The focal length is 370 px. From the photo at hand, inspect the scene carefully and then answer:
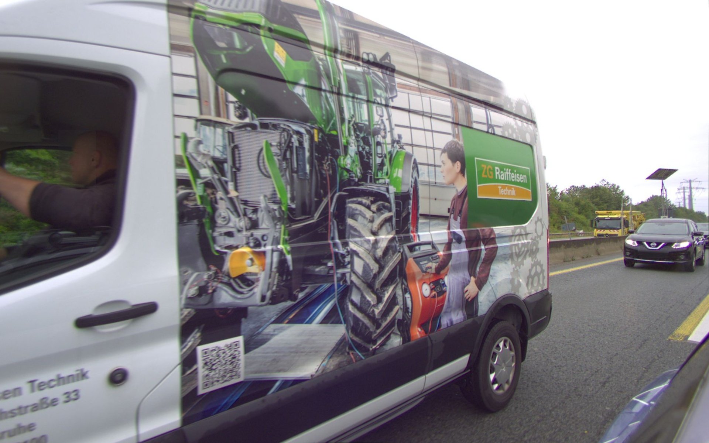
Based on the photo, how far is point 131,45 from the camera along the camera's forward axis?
126cm

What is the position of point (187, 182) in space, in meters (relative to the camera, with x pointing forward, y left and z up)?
(1.34, 0.59, 0.12)

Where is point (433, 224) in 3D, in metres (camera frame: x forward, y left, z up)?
(2.38, -0.54, -0.05)

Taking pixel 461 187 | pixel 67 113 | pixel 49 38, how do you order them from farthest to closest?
pixel 461 187, pixel 67 113, pixel 49 38

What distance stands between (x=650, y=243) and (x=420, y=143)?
44.4ft

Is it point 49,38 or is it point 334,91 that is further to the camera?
point 334,91

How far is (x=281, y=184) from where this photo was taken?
1730mm

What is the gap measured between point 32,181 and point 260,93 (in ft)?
2.97

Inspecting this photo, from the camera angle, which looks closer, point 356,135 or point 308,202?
point 308,202

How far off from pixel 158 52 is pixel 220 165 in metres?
0.43

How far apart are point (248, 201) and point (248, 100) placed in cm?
47

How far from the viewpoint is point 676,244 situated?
11.4 meters

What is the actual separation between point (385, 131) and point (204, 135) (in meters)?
1.05

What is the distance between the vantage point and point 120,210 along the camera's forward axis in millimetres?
1219

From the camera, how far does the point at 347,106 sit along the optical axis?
1793 millimetres

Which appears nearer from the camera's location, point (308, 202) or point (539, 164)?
point (308, 202)

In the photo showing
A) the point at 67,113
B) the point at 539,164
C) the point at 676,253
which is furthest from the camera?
the point at 676,253

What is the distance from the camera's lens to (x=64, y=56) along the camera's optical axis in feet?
3.95

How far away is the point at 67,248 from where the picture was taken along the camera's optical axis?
4.12 ft

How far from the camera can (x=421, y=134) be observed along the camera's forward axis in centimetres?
235

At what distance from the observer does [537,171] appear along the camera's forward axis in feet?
11.2

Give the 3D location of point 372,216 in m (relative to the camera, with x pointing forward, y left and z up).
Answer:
(1.84, -0.11, 0.00)

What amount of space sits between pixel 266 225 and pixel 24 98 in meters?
0.99
